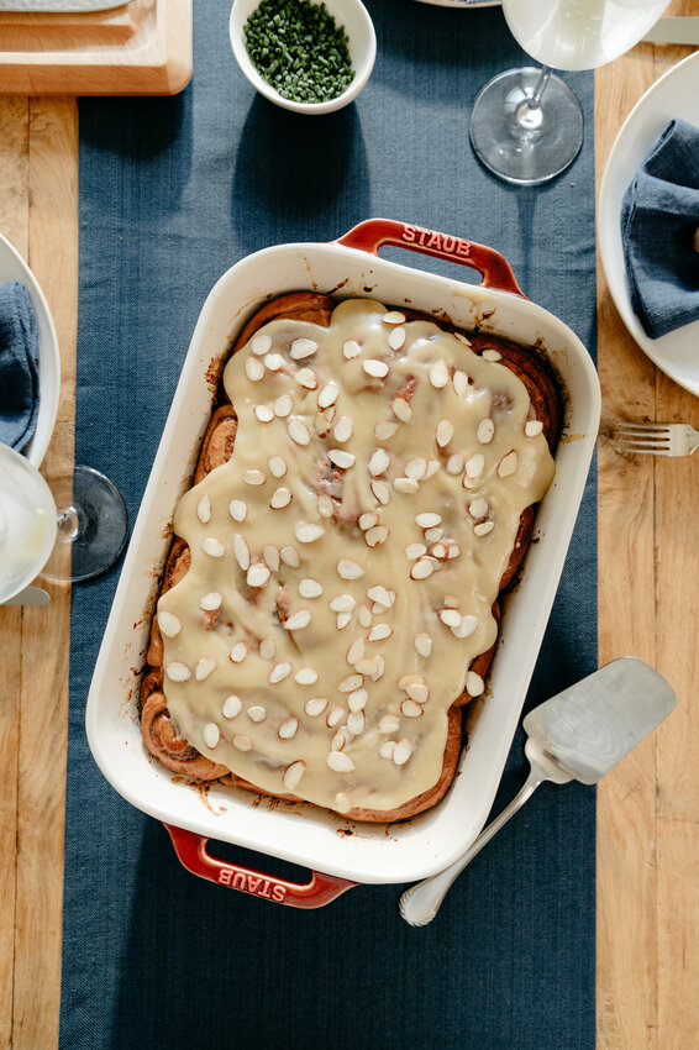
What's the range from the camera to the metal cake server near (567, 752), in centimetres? 75.9
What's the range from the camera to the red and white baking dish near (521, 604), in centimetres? 74.6
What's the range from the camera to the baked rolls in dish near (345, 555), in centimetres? 74.3
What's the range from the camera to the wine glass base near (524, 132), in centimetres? 80.8
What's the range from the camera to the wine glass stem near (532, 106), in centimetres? 79.1
